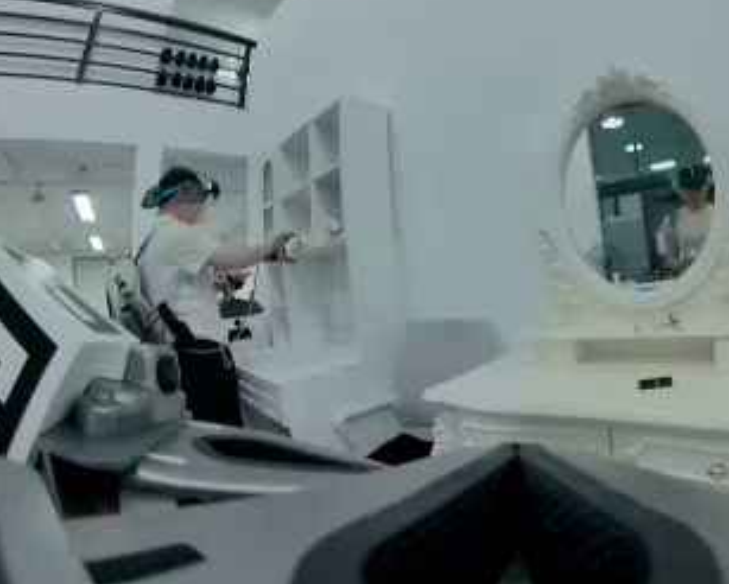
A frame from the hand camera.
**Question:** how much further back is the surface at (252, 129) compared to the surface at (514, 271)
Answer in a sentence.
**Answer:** The additional distance from the camera to the surface at (252, 129), beyond the surface at (514, 271), is 85 inches.

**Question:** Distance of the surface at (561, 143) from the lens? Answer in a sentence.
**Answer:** The distance from the camera to the surface at (561, 143) is 36 inches.

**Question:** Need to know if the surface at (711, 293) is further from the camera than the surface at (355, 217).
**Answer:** Nope

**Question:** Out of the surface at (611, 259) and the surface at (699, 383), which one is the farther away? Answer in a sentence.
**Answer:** Comparing the surface at (699, 383) and the surface at (611, 259), the more distant object is the surface at (611, 259).

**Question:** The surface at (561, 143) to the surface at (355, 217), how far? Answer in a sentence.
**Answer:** The segment joining the surface at (561, 143) and the surface at (355, 217) has a length of 36 inches.

